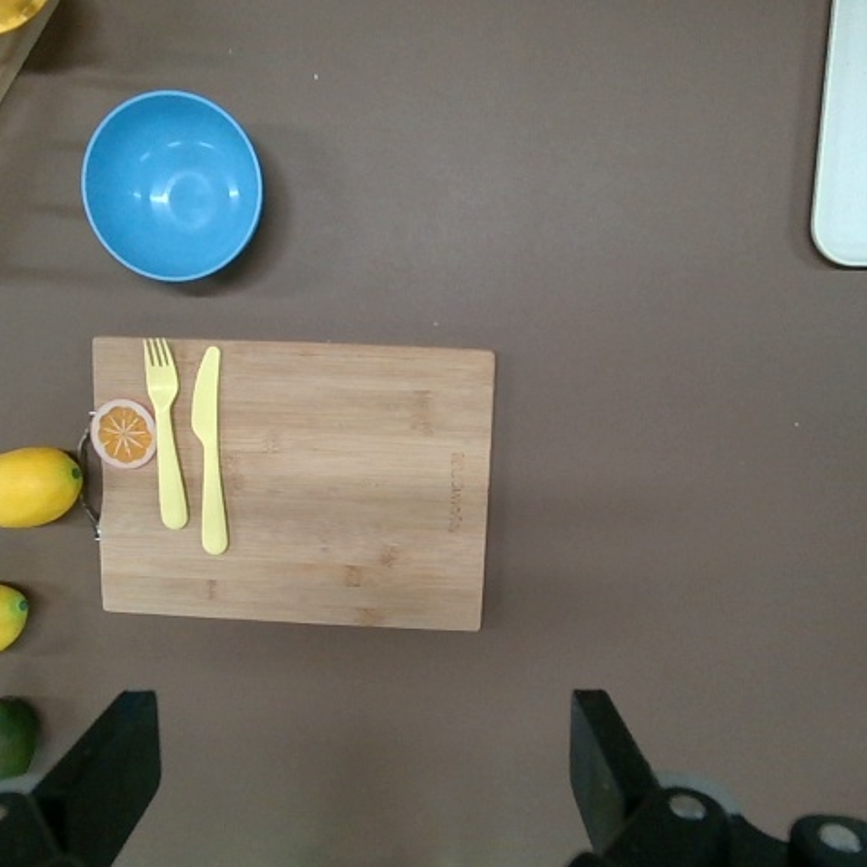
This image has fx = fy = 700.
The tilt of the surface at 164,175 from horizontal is 20 deg.
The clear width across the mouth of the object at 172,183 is 123 millimetres.
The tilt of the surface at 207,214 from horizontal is 7 deg.
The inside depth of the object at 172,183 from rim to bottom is 41 millimetres.
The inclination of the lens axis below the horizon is 82 deg.
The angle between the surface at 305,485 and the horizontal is 1 deg.
